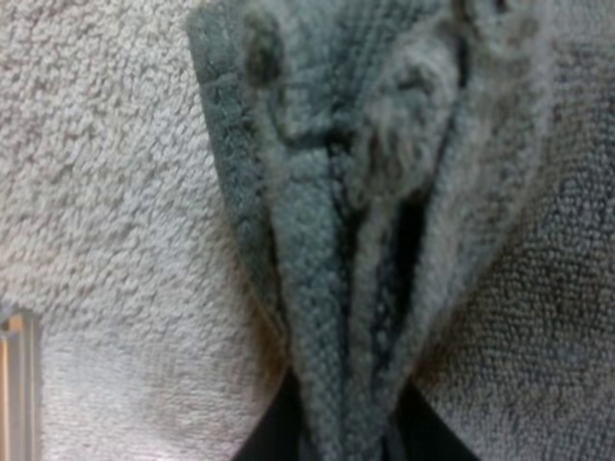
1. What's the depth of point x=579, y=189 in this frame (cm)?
12.2 cm
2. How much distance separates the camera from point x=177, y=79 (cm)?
13.6 cm
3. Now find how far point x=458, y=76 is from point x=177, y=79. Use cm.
6.6 cm
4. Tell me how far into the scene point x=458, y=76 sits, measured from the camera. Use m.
0.103 m
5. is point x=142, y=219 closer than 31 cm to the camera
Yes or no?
yes
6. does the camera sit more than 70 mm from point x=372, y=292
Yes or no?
yes
